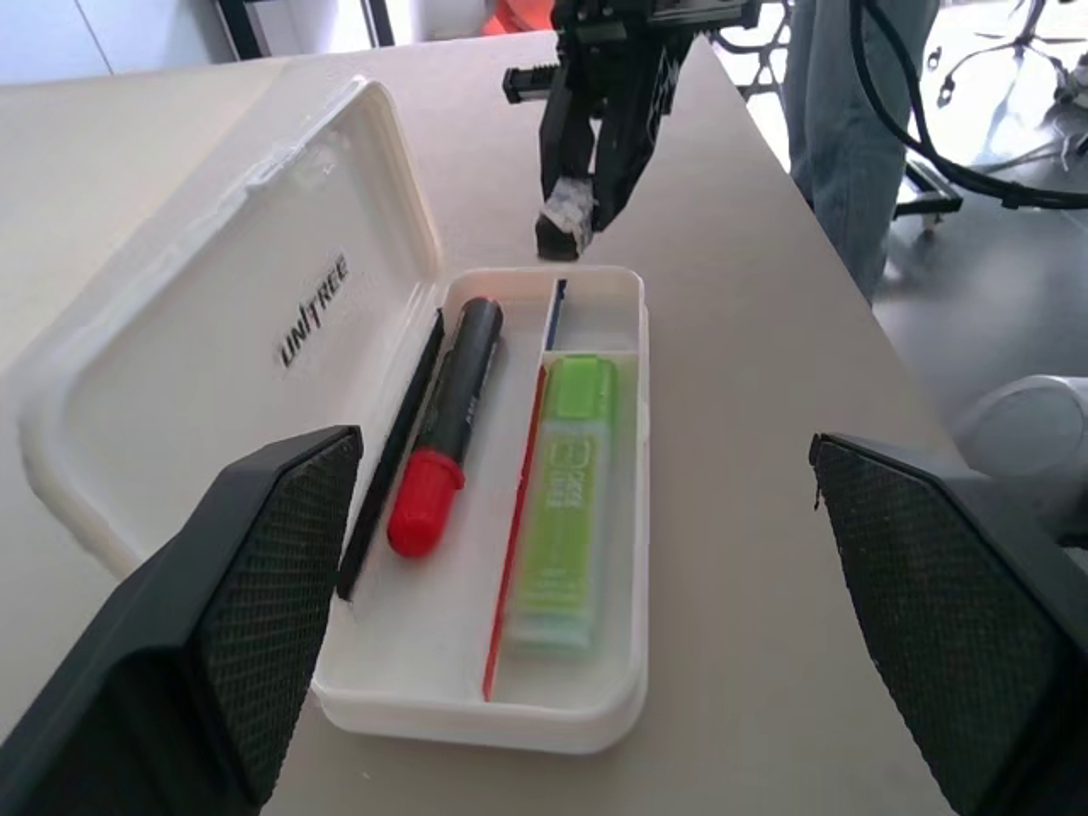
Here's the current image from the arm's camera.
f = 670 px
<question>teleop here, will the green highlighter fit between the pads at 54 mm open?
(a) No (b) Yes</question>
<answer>(b) Yes</answer>
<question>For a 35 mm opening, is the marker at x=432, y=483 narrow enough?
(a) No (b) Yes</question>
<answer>(b) Yes</answer>
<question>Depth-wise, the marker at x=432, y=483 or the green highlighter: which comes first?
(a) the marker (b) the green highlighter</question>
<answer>(b) the green highlighter</answer>
